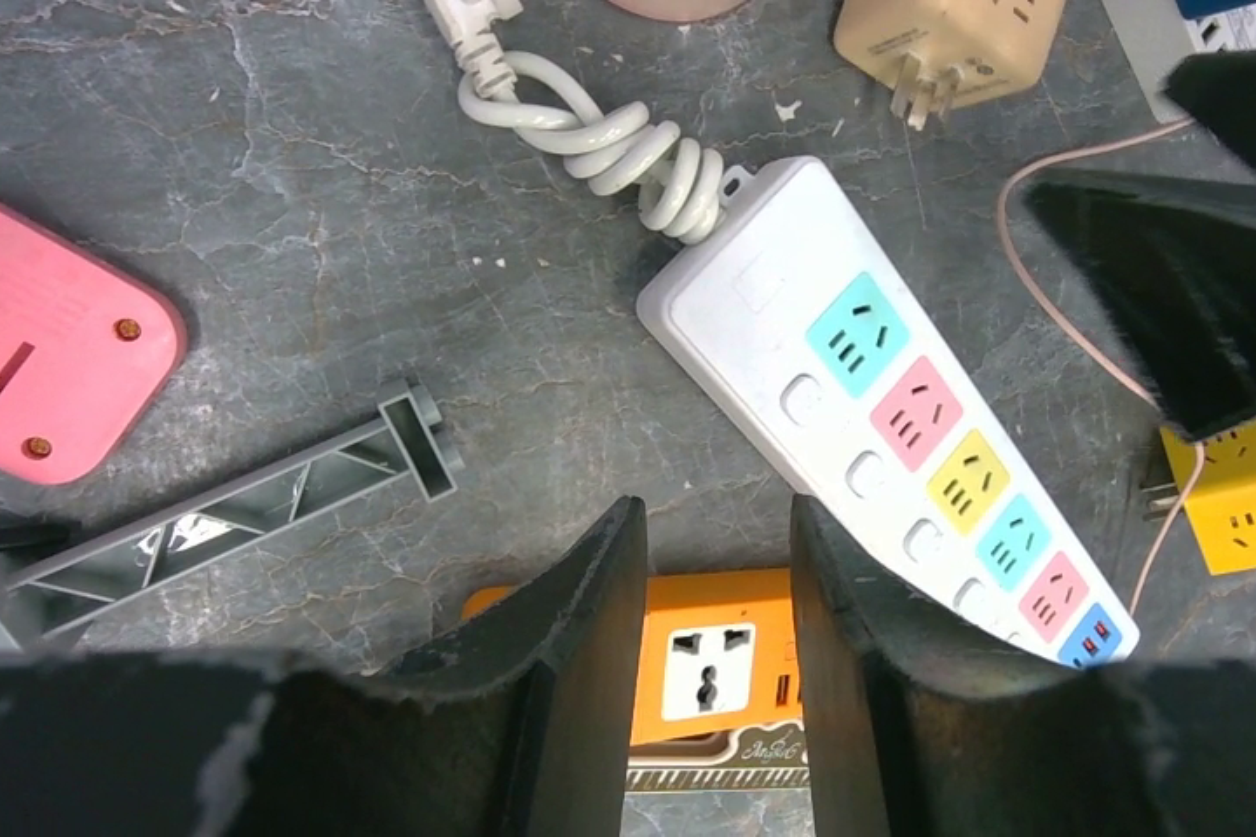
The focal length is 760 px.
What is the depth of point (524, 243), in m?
0.243
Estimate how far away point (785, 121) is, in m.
0.275
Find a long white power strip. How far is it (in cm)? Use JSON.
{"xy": [782, 313], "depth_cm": 25.4}
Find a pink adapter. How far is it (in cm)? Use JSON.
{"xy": [79, 332], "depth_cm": 18.5}
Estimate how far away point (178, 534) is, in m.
0.199
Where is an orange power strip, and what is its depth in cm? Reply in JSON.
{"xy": [716, 675], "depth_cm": 26.8}
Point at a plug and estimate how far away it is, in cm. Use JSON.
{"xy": [951, 51], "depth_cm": 25.0}
